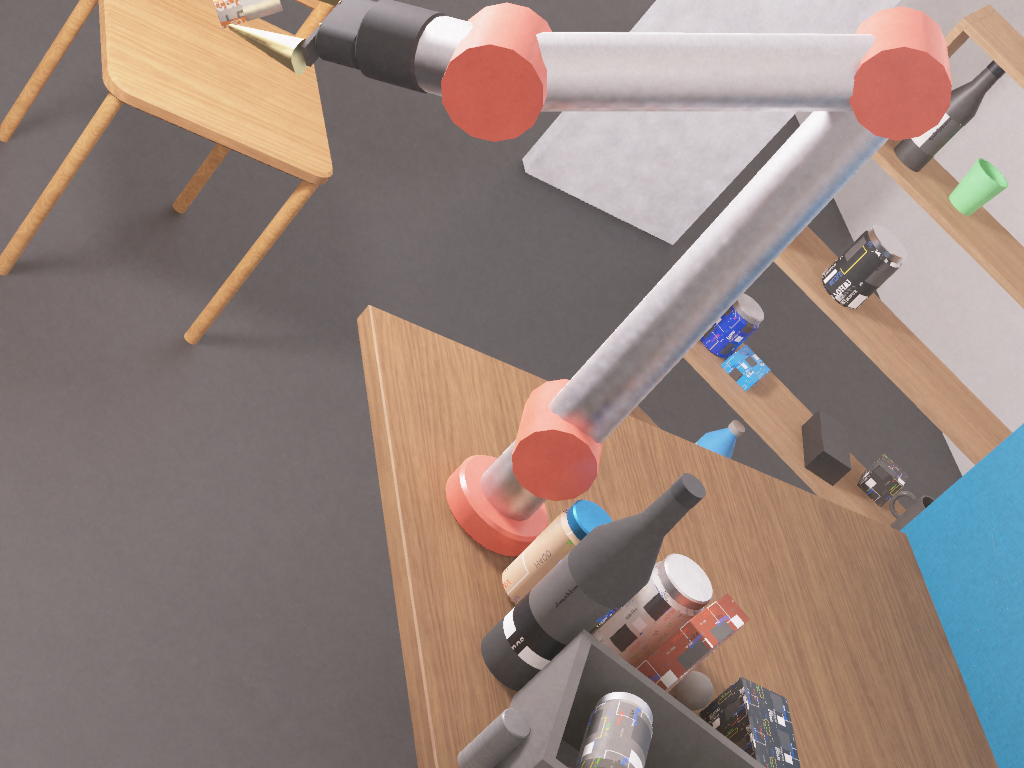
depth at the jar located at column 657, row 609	1.98 metres.
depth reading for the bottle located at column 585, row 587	1.86 metres.
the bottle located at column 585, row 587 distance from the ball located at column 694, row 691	0.29 metres.
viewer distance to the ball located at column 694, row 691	2.07 metres.
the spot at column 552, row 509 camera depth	2.20 metres.
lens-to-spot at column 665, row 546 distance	2.30 metres.
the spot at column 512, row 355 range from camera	4.21 metres.
